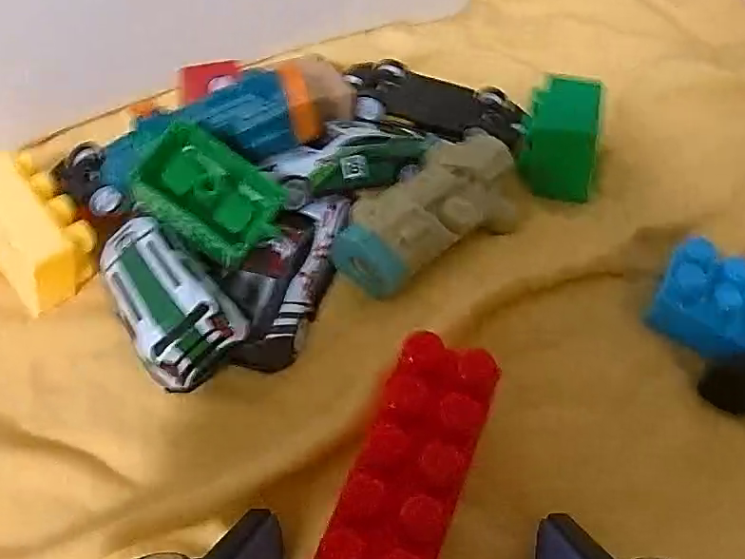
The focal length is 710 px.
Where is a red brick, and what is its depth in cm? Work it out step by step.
Location: (397, 498)
Endpoints: (346, 477), (453, 518)
Size in the image = sqrt((453 - 346)**2 + (518 - 477)**2) = 115 px
Actual size ~ 2.4 cm
Distance from the camera = focal length * actual size / size in the image = 710 * 2.4 / 115 = 14.8 cm
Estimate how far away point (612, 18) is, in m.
0.293
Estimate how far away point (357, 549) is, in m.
0.139
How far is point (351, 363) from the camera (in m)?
0.188
